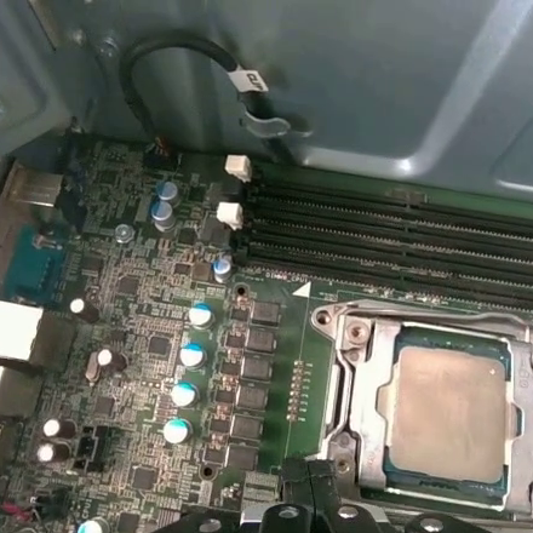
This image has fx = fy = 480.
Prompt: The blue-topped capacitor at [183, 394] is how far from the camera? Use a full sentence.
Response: The camera depth at the blue-topped capacitor at [183, 394] is 163 millimetres.

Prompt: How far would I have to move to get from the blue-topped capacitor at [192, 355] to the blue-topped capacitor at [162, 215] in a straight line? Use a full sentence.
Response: As the crow flies, the blue-topped capacitor at [192, 355] to the blue-topped capacitor at [162, 215] is 56 millimetres.

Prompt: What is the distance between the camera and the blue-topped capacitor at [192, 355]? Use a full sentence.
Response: The blue-topped capacitor at [192, 355] has a depth from the camera of 167 millimetres.

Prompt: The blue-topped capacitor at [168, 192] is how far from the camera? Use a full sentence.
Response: The blue-topped capacitor at [168, 192] is at a depth of 186 millimetres.

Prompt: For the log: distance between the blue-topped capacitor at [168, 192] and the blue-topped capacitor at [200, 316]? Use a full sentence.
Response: Between the blue-topped capacitor at [168, 192] and the blue-topped capacitor at [200, 316], the distance is 52 millimetres.

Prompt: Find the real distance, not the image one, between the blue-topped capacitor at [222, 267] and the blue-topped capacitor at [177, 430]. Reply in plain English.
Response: Straight-line distance, the blue-topped capacitor at [222, 267] to the blue-topped capacitor at [177, 430]: 59 millimetres.

